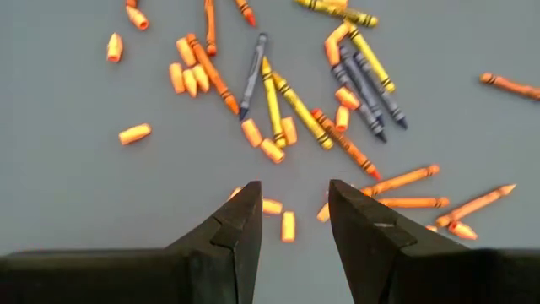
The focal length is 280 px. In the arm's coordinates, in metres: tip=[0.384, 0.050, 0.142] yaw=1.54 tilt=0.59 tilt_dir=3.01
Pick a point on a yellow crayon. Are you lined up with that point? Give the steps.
Yellow crayon: at (302, 112)
Where the gripper would land: (269, 206)
Error right in the image ≈ 0.031 m
Error up in the image ≈ 0.089 m
Image right, in the arm's axes = (cos(yaw), sin(yaw)) = (cos(1.54), sin(1.54)) = (0.031, 1.000)
Image up, in the arm's axes = (-sin(yaw), cos(yaw)) = (-1.000, 0.031)
Move = error right × image right + error up × image up = 0.031 × (0.031, 1.000) + 0.089 × (-1.000, 0.031) = (-0.088, 0.034) m
Target = tip + move = (0.384, 0.050) + (-0.088, 0.034) = (0.296, 0.084) m
Length of the move = √((-0.088)² + 0.034²) = 0.094 m
Lined up (within 0.02 m)? 0.094 ≥ 0.02, so no
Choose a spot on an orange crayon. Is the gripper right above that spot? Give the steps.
Orange crayon: at (199, 51)
Where the gripper would land: (269, 206)
Error right in the image ≈ -0.069 m
Error up in the image ≈ 0.144 m
Image right, in the arm's axes = (cos(yaw), sin(yaw)) = (cos(1.54), sin(1.54)) = (0.031, 1.000)
Image up, in the arm's axes = (-sin(yaw), cos(yaw)) = (-1.000, 0.031)
Move = error right × image right + error up × image up = -0.069 × (0.031, 1.000) + 0.144 × (-1.000, 0.031) = (-0.146, -0.065) m
Target = tip + move = (0.384, 0.050) + (-0.146, -0.065) = (0.238, -0.015) m
Length of the move = √((-0.146)² + (-0.065)²) = 0.160 m
Lined up (within 0.02 m)? 0.160 ≥ 0.02, so no
